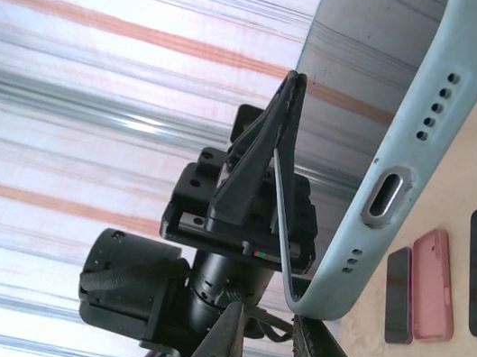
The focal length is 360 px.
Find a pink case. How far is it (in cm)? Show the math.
Location: (433, 319)
Opposite edges: (427, 233), (434, 341)
Span in the image = sqrt((434 - 427)^2 + (341 - 233)^2) = 108 px
Real span: about 15.2 cm
Depth = focal length * real span / span in the image = 360 * 15.2 / 108 = 50.7 cm
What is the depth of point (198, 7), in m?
0.56
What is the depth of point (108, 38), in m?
0.66
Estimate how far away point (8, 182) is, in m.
0.81
